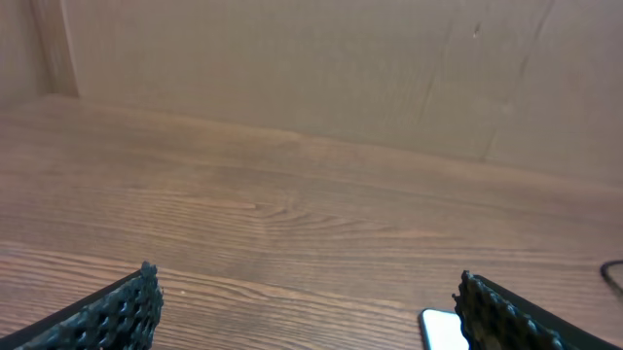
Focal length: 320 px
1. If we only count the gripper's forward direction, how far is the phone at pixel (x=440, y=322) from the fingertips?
~4.8 in.
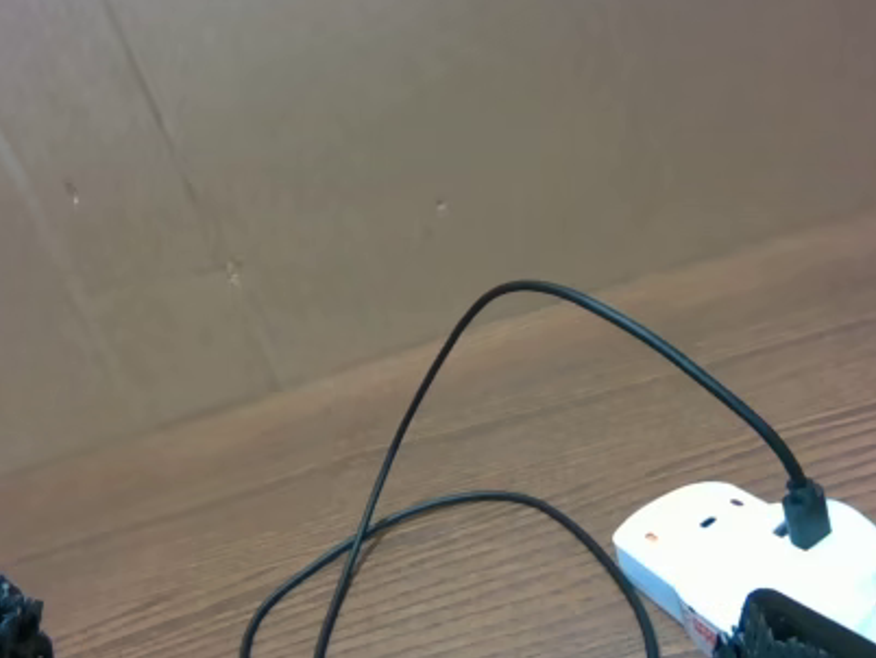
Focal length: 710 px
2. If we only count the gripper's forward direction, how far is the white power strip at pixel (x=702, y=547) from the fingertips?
~6.2 in.
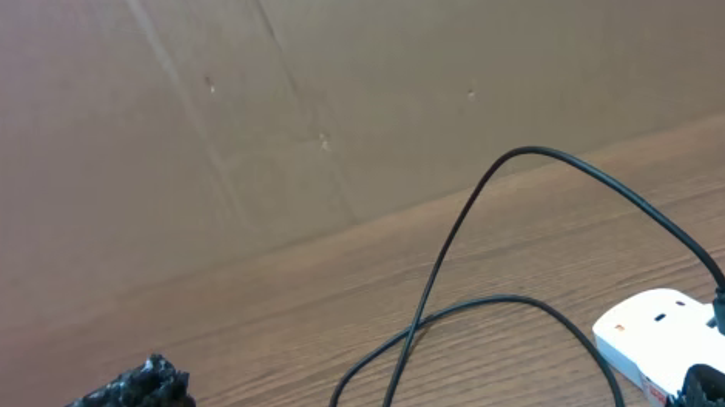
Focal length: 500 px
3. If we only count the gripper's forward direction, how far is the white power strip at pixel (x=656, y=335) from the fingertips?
~6.3 in.
